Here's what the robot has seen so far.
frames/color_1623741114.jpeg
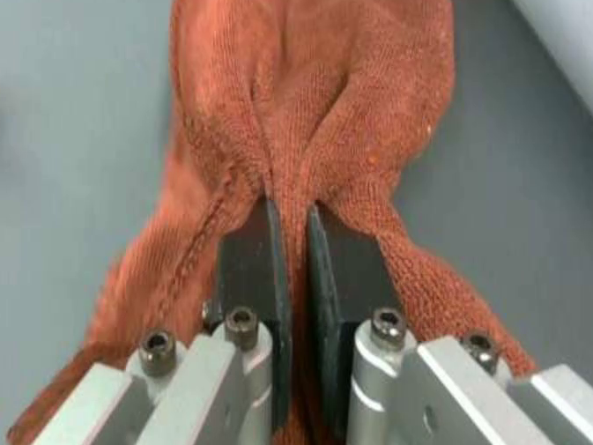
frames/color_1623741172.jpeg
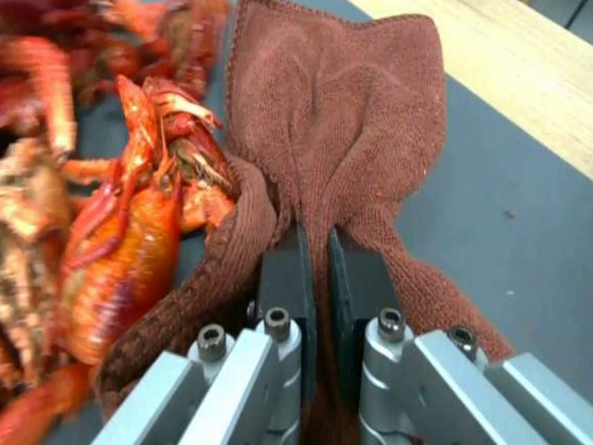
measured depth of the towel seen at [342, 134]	148 millimeters.
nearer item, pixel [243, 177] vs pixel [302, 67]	Pixel [243, 177].
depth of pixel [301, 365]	92 millimeters.
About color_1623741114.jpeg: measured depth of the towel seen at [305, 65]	158 millimeters.
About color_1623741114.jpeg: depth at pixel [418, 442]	83 millimeters.
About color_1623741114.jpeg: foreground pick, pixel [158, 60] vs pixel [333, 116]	Pixel [333, 116].
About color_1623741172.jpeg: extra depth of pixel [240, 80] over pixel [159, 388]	99 millimeters.
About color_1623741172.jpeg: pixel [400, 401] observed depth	82 millimeters.
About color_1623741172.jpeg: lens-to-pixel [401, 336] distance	86 millimeters.
